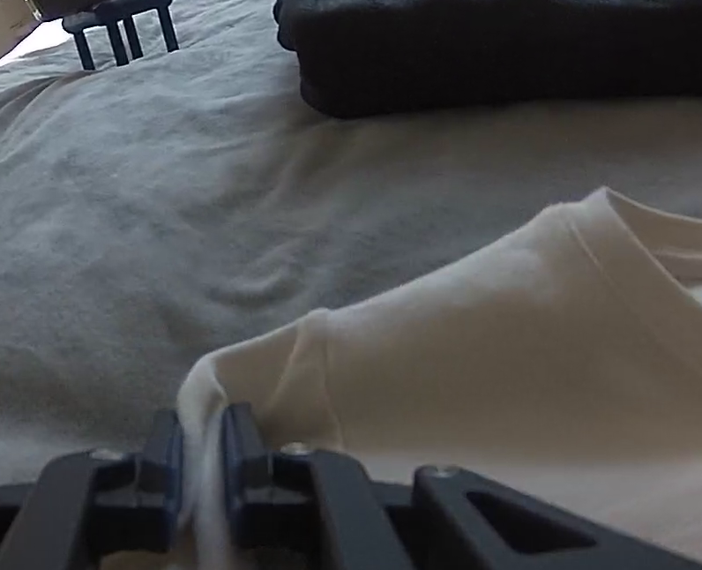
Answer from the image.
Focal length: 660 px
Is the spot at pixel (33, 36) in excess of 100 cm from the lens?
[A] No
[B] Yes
A

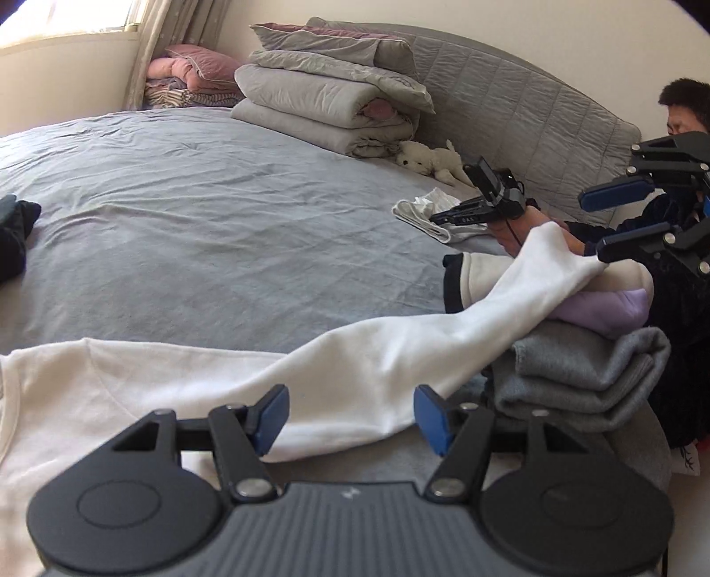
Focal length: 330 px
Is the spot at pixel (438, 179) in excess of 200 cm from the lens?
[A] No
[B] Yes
A

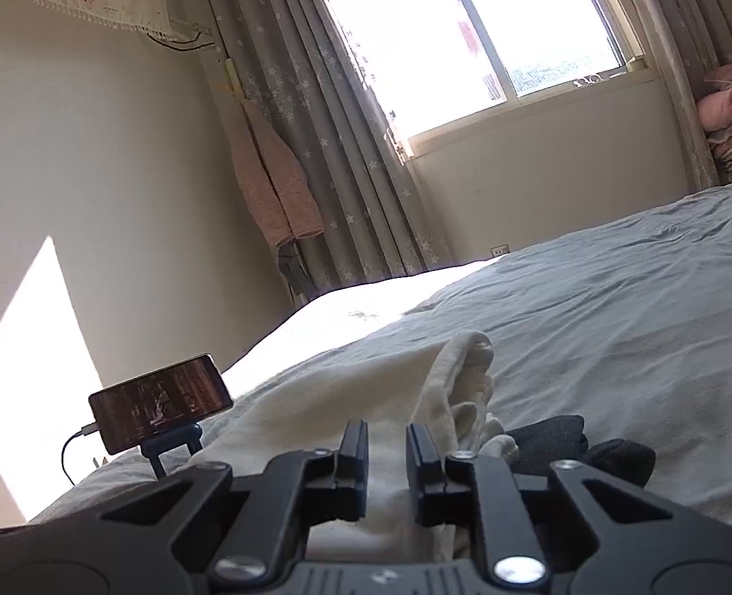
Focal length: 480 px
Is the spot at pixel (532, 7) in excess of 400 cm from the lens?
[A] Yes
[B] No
B

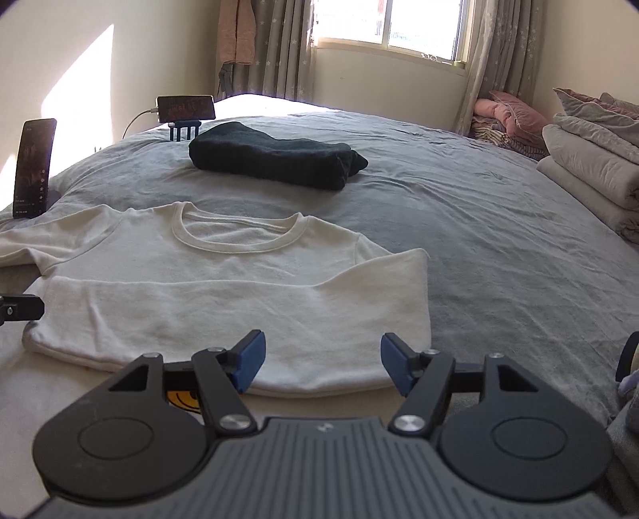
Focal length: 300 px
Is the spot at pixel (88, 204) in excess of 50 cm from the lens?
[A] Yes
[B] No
B

